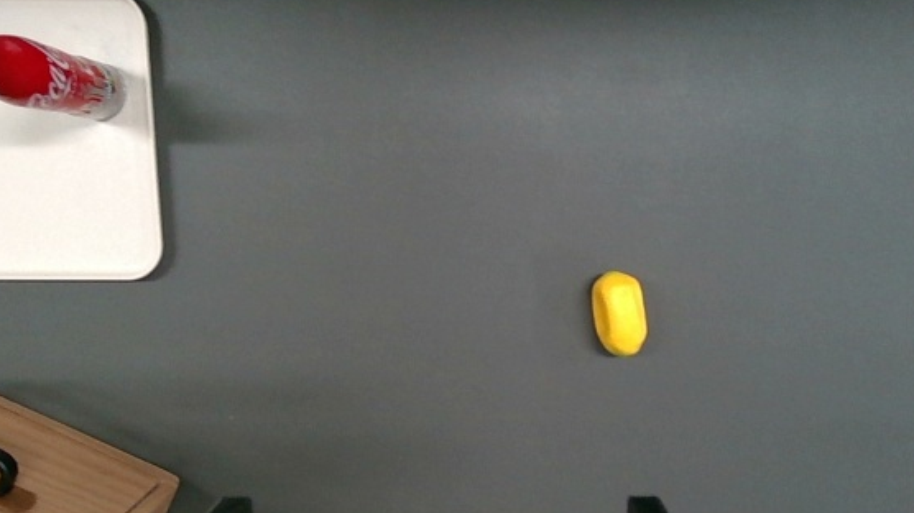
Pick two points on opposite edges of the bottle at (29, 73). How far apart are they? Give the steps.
True size ≈ 5.0 cm
Edge pixels: (20, 106), (38, 43)
Size in pixels = √((38 − 20)² + (106 − 43)²) = 66 px
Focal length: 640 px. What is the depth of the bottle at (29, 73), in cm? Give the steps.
Distance = focal length × true size ÷ size in pixels = 640 × 5.0 ÷ 66 = 48.5 cm
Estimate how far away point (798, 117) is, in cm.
61.1
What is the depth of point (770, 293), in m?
0.638
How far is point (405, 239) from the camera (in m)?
0.619
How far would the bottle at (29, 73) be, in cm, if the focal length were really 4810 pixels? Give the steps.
Distance = focal length × true size ÷ size in pixels = 4810 × 5.0 ÷ 66 = 364.4 cm
